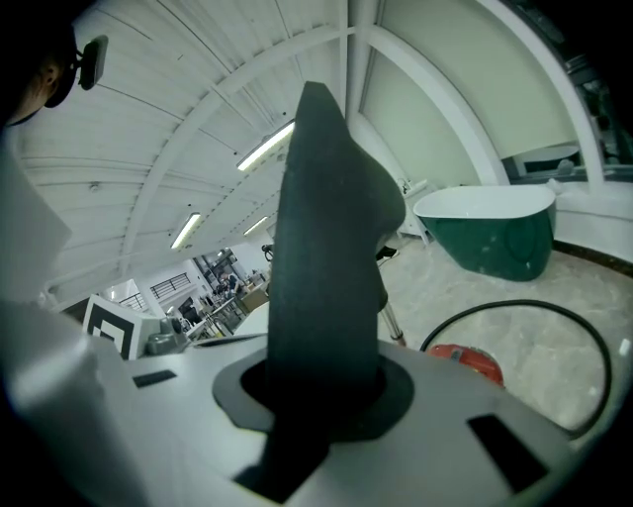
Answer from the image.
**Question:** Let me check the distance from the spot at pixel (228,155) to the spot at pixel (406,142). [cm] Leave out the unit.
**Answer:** 275.4

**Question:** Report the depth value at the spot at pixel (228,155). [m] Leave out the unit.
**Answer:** 1.960

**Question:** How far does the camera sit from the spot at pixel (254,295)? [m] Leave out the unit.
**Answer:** 2.429

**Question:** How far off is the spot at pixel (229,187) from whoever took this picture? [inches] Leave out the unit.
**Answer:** 108.2

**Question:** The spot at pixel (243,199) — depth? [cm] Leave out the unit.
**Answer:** 353.9

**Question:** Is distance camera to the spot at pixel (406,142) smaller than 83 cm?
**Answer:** nope

